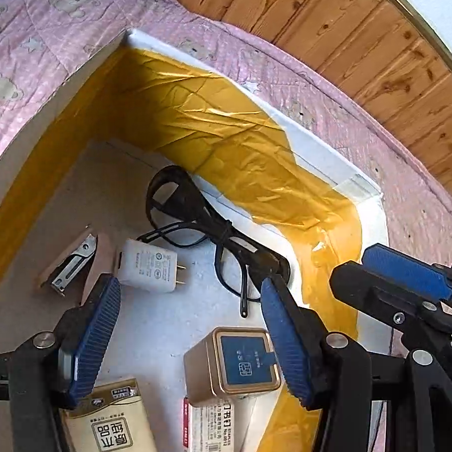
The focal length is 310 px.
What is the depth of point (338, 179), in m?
0.217
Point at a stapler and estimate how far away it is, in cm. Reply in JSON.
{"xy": [68, 267], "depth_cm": 19.2}
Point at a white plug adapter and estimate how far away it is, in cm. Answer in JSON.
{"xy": [148, 264], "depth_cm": 21.6}
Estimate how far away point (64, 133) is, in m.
0.172
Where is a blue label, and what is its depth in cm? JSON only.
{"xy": [236, 365], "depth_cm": 17.4}
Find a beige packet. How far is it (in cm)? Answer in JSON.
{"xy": [116, 431], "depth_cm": 15.1}
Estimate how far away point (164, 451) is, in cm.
17.4
